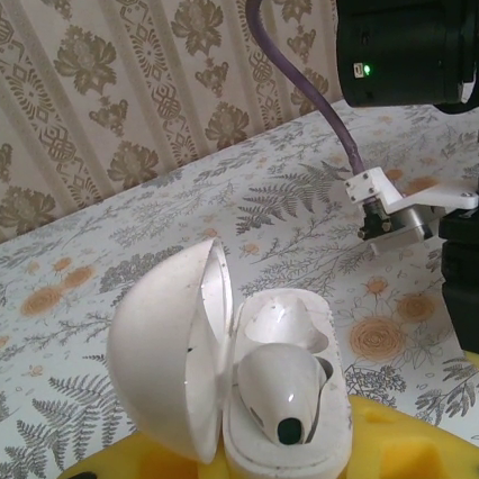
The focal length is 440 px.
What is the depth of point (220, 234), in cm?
46.1
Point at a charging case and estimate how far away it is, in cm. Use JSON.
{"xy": [179, 343], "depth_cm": 6.2}
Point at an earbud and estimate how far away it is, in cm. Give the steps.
Location: (281, 377)
Edges: (267, 435), (289, 344)
Size in the image = √((289 − 267)² + (435 − 344)²) = 94 px
Real size ≈ 1.4 cm
Depth = focal length × real size ÷ size in the image = 440 × 1.4 ÷ 94 = 6.6 cm
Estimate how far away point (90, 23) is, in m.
0.479
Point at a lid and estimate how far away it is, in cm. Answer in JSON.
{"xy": [169, 371], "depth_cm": 6.0}
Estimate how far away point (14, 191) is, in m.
0.521
